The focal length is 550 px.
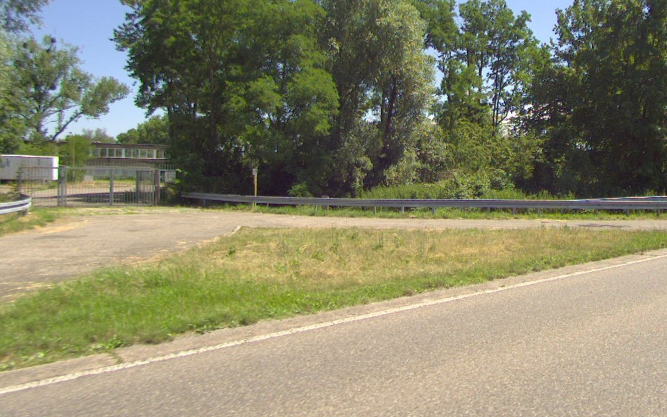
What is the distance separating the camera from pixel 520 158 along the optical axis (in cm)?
2589

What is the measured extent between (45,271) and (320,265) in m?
4.65

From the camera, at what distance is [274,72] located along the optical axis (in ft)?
101

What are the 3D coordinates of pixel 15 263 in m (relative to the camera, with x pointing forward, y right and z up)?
(10.60, -5.69, -0.92)

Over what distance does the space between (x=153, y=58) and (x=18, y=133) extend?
157ft

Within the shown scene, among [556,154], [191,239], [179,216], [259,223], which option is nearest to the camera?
[191,239]

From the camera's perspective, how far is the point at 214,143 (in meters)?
35.3

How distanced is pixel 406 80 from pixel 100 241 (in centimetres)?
2777

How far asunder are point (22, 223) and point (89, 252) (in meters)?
7.06

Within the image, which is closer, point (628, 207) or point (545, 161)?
point (628, 207)

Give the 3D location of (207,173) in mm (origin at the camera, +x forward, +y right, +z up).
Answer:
(35416, -7870, 2121)

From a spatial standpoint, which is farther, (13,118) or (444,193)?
(13,118)

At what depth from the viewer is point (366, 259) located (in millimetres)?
9204

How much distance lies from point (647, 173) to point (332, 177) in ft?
61.1

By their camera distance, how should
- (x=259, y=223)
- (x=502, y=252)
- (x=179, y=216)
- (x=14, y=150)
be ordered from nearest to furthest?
(x=502, y=252) < (x=259, y=223) < (x=179, y=216) < (x=14, y=150)

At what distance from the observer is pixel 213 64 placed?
3776cm

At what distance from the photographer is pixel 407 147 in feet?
113

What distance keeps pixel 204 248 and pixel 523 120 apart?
42212mm

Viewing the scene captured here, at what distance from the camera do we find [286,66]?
33750mm

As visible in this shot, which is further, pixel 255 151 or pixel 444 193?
pixel 255 151

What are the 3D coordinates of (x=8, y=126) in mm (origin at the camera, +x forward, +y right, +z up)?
(79002, -43745, 10769)

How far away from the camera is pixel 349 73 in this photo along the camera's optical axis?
34.5 metres

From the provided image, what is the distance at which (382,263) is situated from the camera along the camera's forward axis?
899 centimetres
